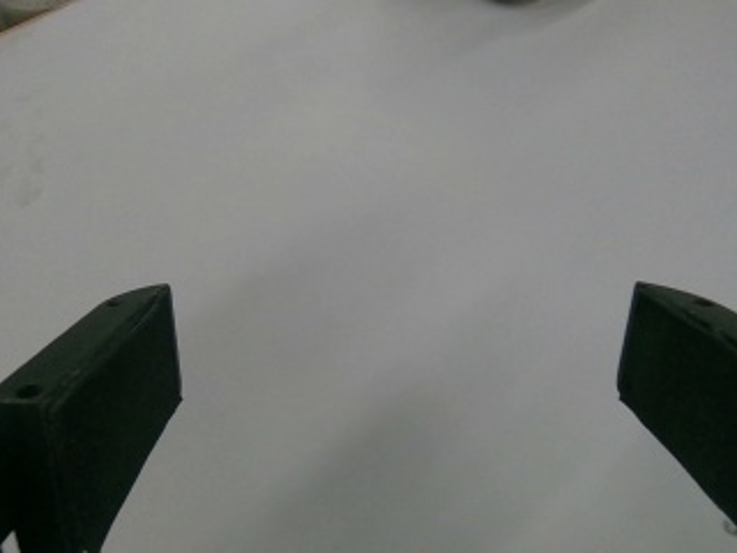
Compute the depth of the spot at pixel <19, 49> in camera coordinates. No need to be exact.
0.31 meters
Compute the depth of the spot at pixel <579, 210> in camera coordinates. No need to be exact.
0.18 meters
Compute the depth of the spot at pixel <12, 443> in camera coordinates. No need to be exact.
0.06 meters
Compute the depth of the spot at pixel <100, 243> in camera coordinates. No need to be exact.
0.20 meters
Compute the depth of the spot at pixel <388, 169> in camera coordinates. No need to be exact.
0.21 meters
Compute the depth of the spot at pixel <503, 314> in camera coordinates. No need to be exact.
0.16 meters
